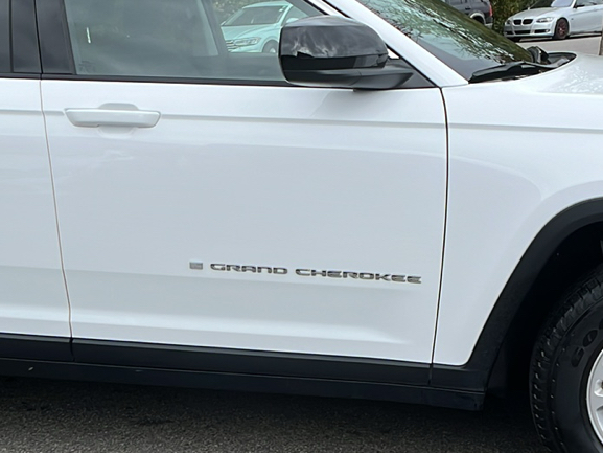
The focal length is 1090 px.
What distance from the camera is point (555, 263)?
3469 millimetres

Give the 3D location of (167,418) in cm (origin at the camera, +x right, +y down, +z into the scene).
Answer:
(-52, 74, 416)

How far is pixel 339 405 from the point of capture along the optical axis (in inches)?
170

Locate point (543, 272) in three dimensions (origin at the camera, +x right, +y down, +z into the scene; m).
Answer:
(0.76, 0.15, 3.46)

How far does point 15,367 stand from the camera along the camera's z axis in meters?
3.68

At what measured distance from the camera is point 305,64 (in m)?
3.11

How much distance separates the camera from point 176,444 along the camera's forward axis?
12.9 ft

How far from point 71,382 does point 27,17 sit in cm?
167

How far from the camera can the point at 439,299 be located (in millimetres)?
3314

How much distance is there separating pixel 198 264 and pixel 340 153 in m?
0.57

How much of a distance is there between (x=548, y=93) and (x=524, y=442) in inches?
53.6

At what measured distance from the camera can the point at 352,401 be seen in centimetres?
441

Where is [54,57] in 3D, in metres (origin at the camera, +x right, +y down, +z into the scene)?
(-0.79, -0.54, 3.48)

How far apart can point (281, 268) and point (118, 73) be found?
810mm

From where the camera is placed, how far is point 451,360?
337cm

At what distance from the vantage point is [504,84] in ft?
10.9

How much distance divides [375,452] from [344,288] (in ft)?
2.68
